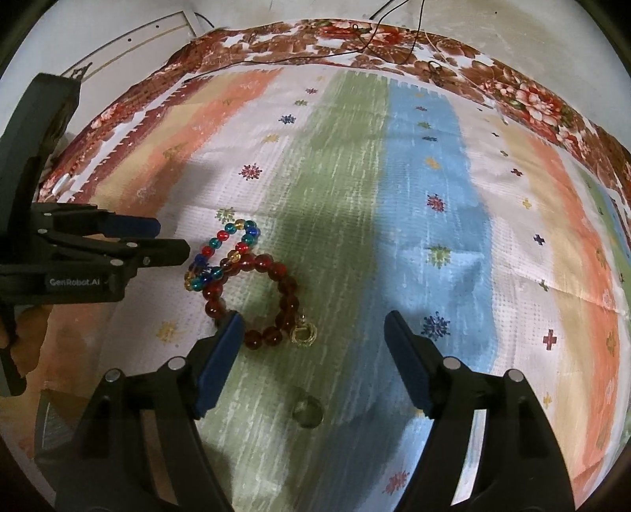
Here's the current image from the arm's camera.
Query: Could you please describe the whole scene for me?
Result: Two beaded bracelets, one dark red and one multicoloured, lie partly overlapping on a cloth with pastel stripes and small printed motifs. Black gripper jaws reach in from the bottom of the view, and another black gripper device is at the left. A brown floral border and thin dark cables can be seen towards the top.
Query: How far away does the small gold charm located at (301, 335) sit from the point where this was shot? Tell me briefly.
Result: Looks like 159 mm.
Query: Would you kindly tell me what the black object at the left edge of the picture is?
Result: It is a black gripper device, with part of a hand visible by it.
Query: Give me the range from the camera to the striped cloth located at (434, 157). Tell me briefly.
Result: 250 mm.
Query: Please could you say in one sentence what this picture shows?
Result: It shows two beaded bracelets on a striped, patterned cloth, with black gripper devices around them.
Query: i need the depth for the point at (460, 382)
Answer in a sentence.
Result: Its depth is about 62 mm.
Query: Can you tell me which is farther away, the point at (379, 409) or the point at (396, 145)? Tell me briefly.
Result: Probably the point at (396, 145).
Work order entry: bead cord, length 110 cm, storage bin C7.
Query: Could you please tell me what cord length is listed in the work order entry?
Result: The listed cord length is 110 cm.
